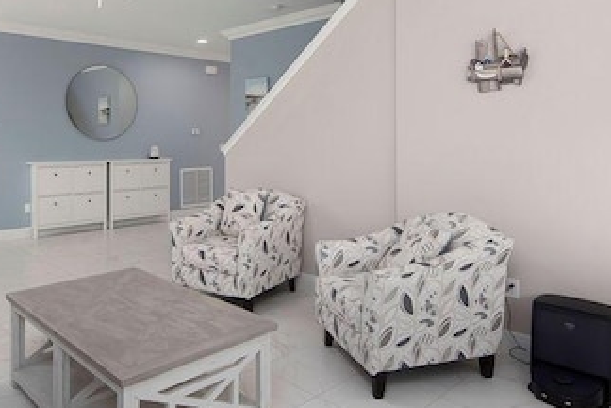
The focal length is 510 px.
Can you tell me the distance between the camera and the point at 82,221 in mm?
6489

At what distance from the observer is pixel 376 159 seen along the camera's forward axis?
377cm

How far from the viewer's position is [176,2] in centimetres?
494

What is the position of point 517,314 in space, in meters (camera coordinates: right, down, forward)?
(1.25, 0.63, 3.22)

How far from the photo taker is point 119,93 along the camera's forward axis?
6.90 meters

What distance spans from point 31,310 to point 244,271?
1.59 m

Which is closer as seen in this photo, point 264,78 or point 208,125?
point 264,78

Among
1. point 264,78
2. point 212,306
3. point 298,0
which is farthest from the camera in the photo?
point 264,78

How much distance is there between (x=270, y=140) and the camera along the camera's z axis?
14.9 ft

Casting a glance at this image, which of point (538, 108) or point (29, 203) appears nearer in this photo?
point (538, 108)

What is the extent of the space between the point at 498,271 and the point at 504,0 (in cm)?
156

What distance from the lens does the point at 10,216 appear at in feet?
19.8

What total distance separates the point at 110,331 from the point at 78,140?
5.18 m

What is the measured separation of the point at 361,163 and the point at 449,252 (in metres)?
1.22

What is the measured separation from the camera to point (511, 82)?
2.99 meters

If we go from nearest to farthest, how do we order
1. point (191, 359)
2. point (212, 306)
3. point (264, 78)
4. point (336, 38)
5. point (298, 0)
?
1. point (191, 359)
2. point (212, 306)
3. point (336, 38)
4. point (298, 0)
5. point (264, 78)

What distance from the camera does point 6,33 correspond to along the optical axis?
5.69m

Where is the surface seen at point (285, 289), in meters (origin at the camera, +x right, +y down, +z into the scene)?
(-0.18, 0.70, 4.42)

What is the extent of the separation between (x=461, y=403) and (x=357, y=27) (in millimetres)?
2554

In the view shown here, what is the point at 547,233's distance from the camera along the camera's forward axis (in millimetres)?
2981

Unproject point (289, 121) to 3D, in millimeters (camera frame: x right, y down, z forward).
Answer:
(-147, -724, 4334)

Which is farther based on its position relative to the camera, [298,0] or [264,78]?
[264,78]

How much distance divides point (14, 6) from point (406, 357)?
5092mm
